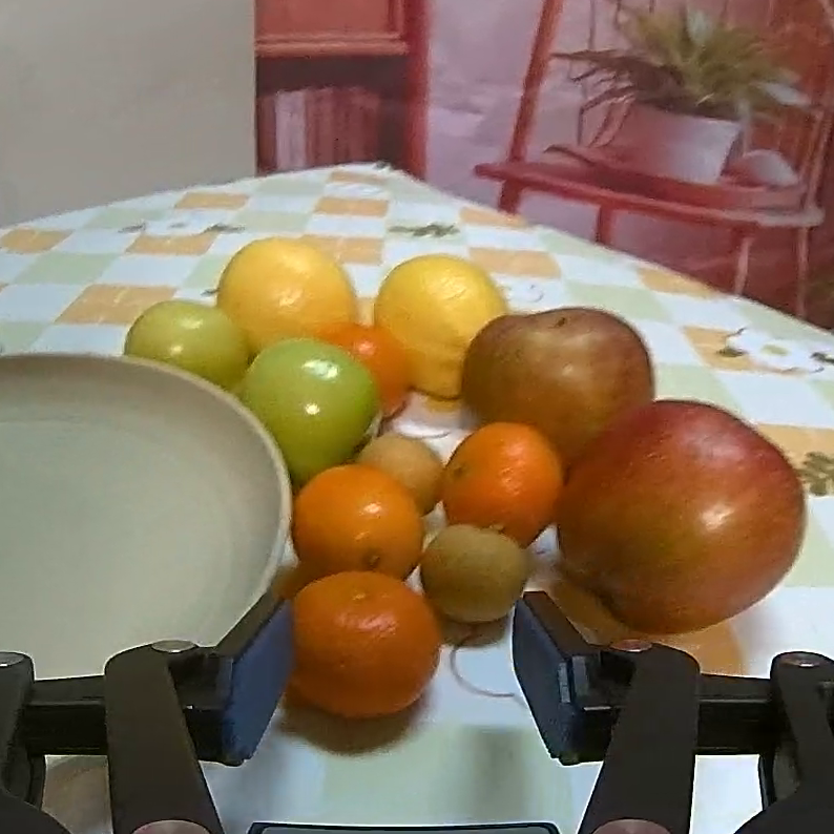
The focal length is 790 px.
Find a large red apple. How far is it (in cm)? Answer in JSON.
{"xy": [681, 515], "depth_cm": 17.8}
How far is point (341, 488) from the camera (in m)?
0.203
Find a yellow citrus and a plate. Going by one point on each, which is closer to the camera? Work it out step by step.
Yellow citrus: at (436, 301), depth ≈ 29.5 cm
Plate: at (62, 509), depth ≈ 23.1 cm
Compare the depths: 23.1 < 29.5
Answer: plate
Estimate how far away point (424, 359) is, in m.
0.297
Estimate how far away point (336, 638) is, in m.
0.165
